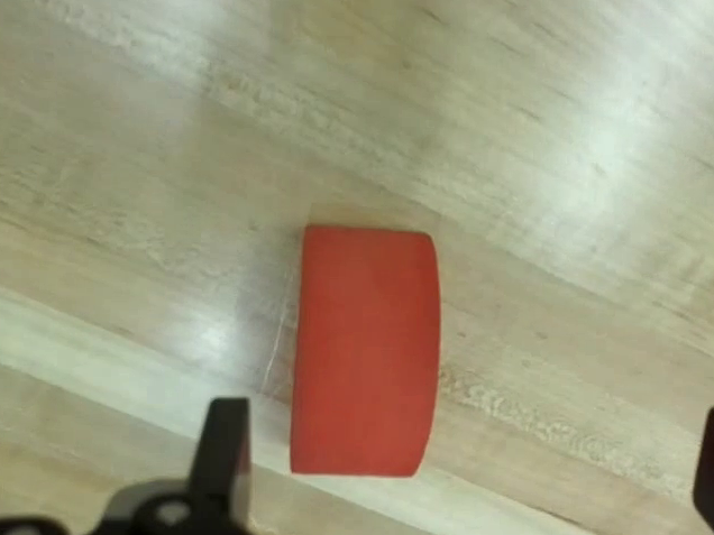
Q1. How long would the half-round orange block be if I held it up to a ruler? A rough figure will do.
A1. 7 cm

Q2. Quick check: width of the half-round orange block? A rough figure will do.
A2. 4 cm

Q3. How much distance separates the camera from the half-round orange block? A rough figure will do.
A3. 21 cm

